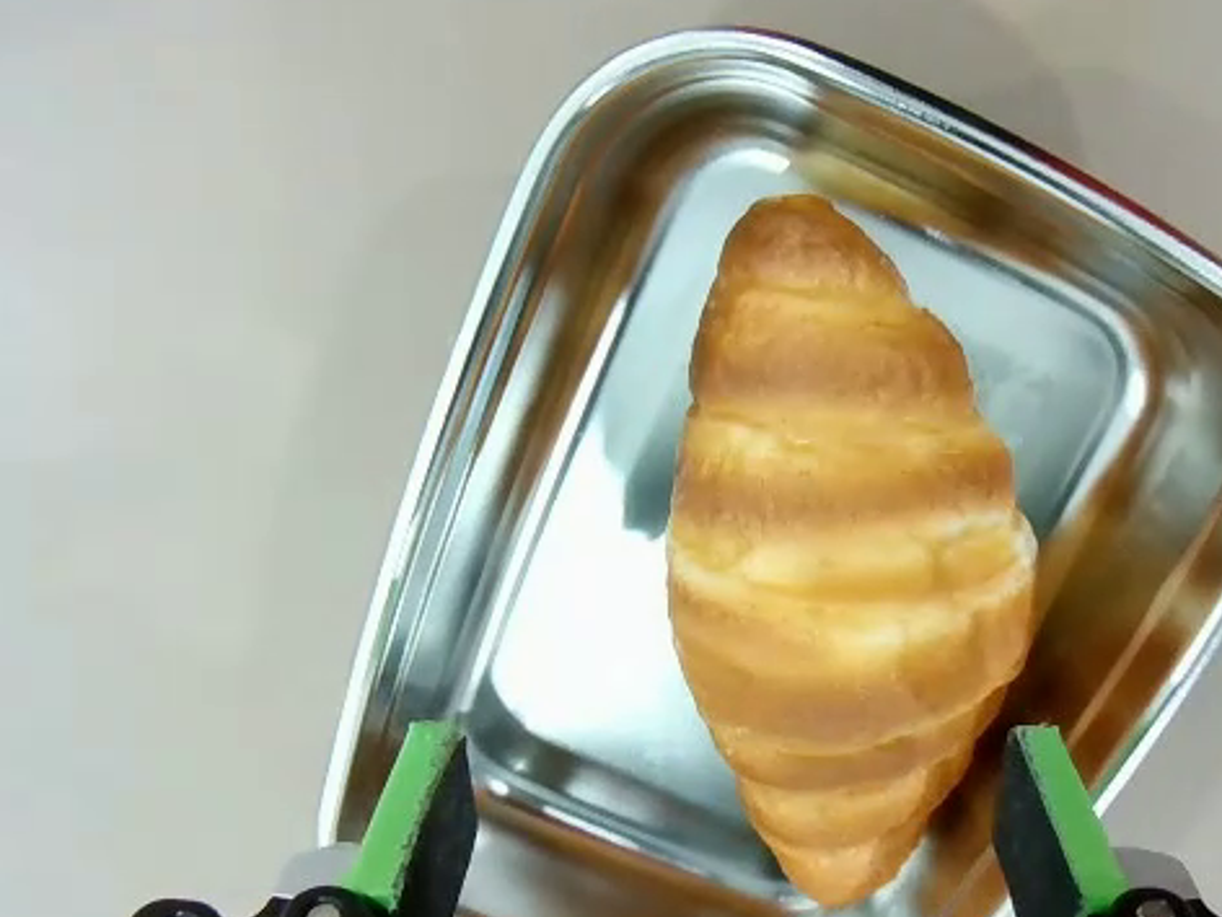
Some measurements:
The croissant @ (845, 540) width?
Roughly 6.1 centimetres.

